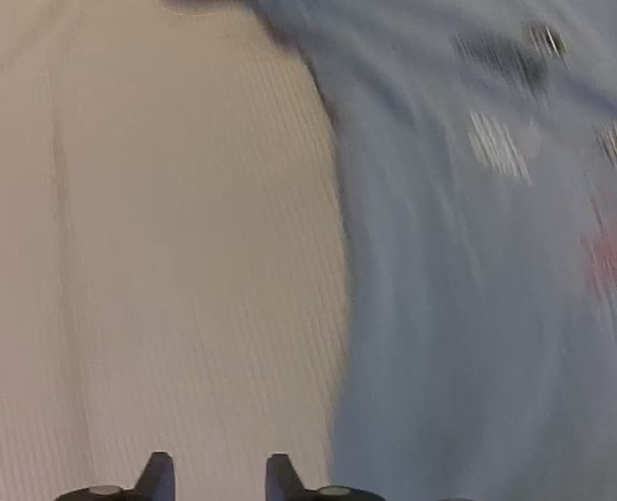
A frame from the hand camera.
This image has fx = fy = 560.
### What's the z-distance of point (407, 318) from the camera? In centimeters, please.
22.7

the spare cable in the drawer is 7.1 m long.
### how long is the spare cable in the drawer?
the spare cable is 7.1 m long.

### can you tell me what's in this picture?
it's a blurry close view of a greyish-blue piece of clothing with dark, white and red printed marks, lying on a ribbed cream-coloured fabric, with two dark gripper fingers at the bottom edge.

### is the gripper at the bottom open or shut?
it's open, with a gap between its two dark fingers.

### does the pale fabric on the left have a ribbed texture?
yes, it has fine ribbed lines running through it.

